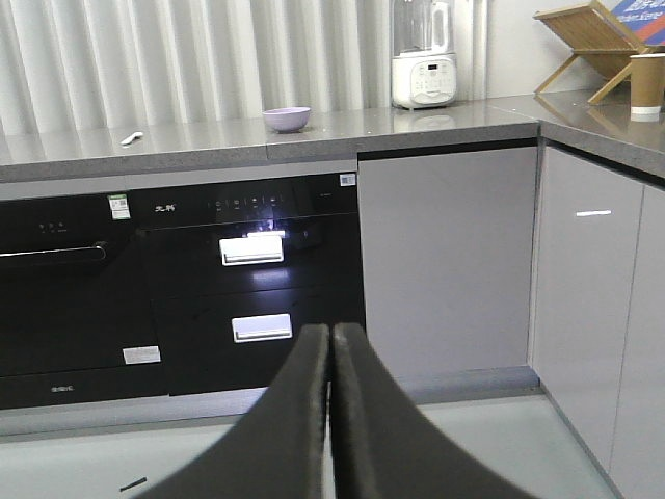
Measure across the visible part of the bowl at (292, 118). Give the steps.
Physical size ≈ 12.1 cm
Edges: (265, 122), (308, 117)
Size in pixels = sqrt((308 - 265)^2 + (122 - 117)^2) = 43 px
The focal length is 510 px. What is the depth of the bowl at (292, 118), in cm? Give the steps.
Distance from the camera = focal length * physical size / size in pixels = 510 * 12.1 / 43 = 143.5 cm
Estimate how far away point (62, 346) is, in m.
1.462
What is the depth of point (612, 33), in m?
1.477
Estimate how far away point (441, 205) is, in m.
1.370
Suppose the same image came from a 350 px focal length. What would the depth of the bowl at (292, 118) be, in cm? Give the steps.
Distance from the camera = focal length * physical size / size in pixels = 350 * 12.1 / 43 = 98.5 cm
